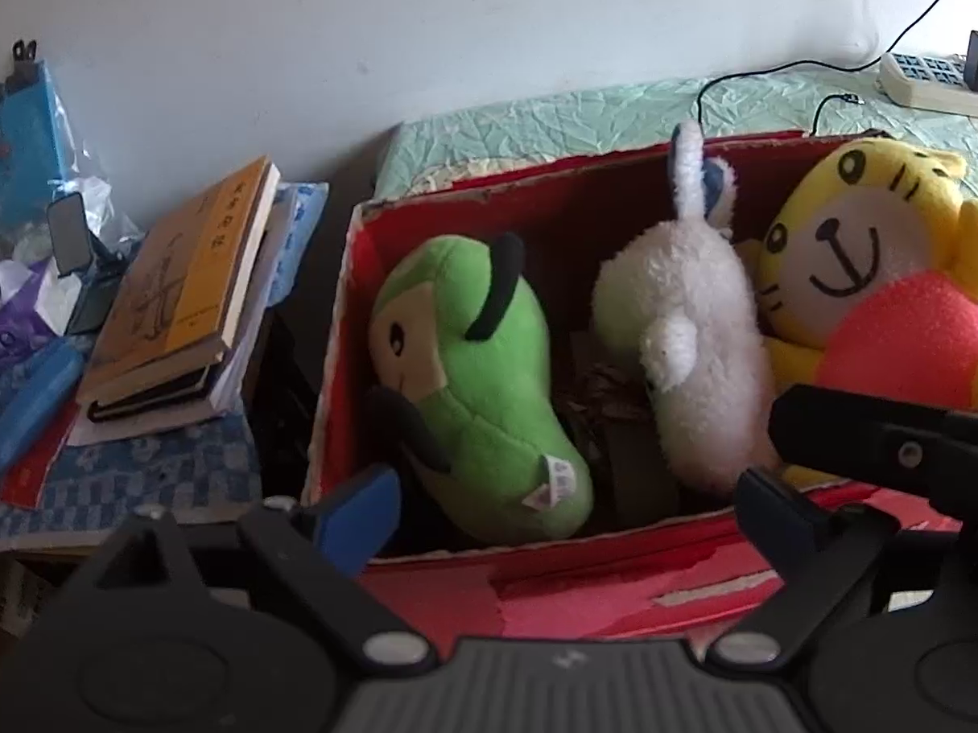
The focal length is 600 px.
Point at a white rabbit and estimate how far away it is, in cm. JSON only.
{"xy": [701, 341], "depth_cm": 22.6}
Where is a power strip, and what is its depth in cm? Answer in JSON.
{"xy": [947, 84], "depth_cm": 53.1}
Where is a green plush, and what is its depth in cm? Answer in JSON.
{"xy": [476, 381], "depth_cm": 20.2}
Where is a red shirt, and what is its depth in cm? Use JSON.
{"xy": [894, 293], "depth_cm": 22.0}
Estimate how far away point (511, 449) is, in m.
0.193
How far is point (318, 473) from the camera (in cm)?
17.6
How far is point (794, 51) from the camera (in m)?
0.623
